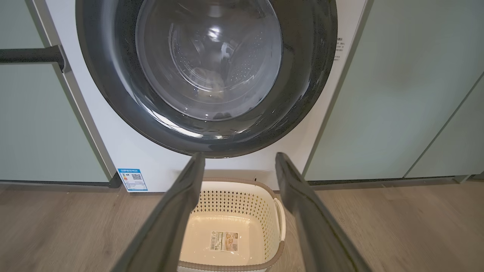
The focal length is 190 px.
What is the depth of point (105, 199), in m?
0.663
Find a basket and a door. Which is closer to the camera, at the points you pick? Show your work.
Basket: pixel (234, 203), depth ≈ 59.6 cm
Door: pixel (114, 94), depth ≈ 38.9 cm
Comparison: 38.9 < 59.6
Closer: door
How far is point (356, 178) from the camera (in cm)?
67.8
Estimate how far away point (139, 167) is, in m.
0.569
